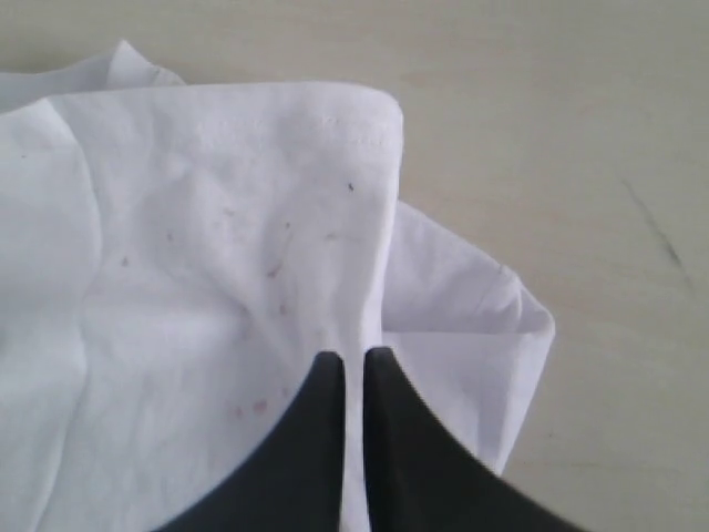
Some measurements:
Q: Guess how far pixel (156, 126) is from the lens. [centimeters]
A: Pixel (156, 126) sits about 19.0cm away.
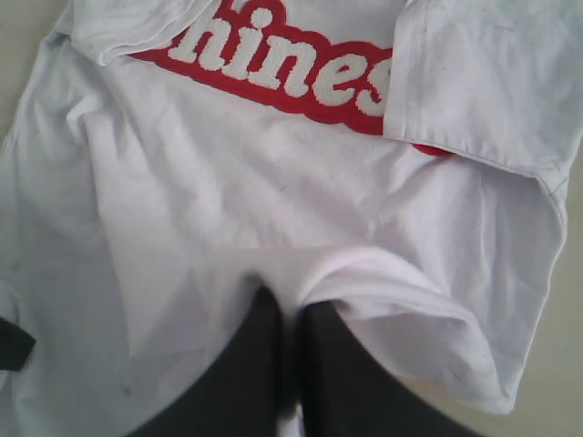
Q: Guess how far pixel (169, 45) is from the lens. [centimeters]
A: Pixel (169, 45) sits about 37.6cm away.
